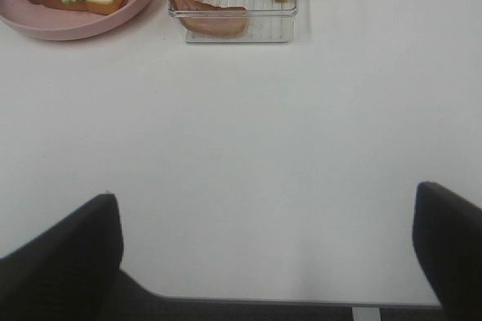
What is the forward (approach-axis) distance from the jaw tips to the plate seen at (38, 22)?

37.2 cm

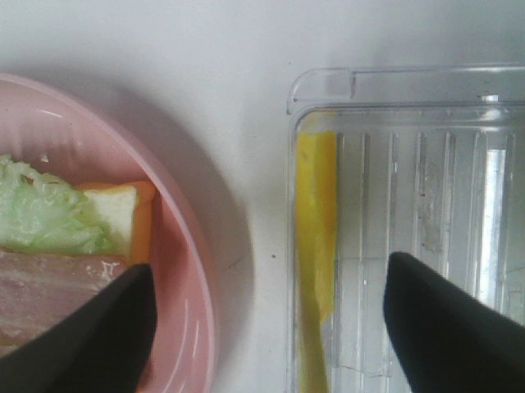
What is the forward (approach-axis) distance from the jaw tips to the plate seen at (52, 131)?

8.9 cm

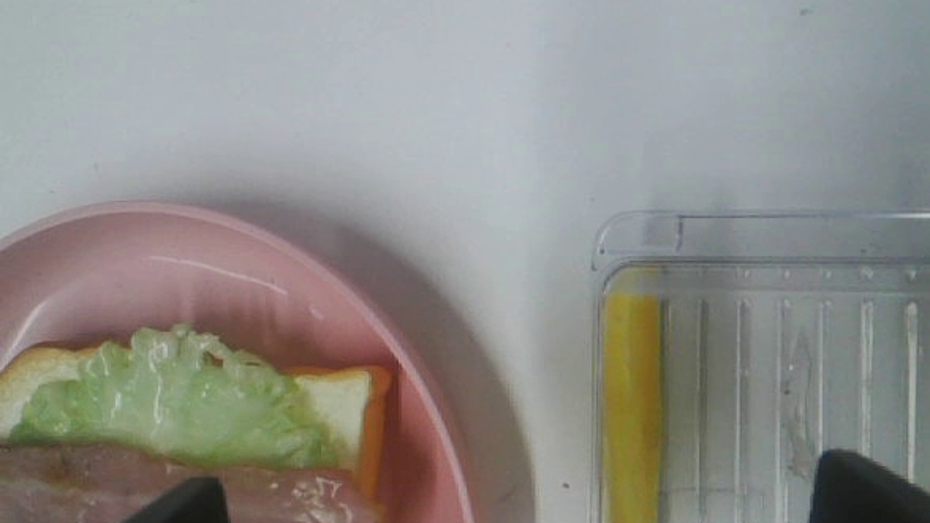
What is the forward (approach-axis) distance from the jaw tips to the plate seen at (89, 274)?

14.3 cm

